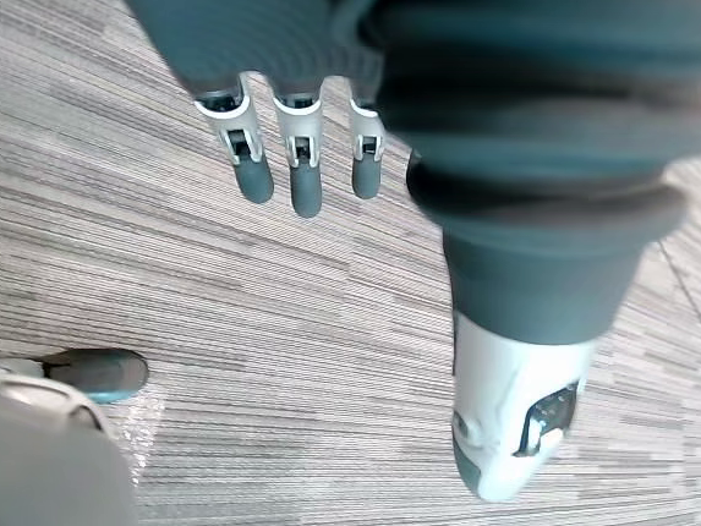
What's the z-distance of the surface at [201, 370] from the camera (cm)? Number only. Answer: 56.8
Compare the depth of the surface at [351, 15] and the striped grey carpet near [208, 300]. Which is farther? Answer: striped grey carpet near [208, 300]
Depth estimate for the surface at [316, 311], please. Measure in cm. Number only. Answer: 66.7
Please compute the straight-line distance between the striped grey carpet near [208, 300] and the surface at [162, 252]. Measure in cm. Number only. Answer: 9.7
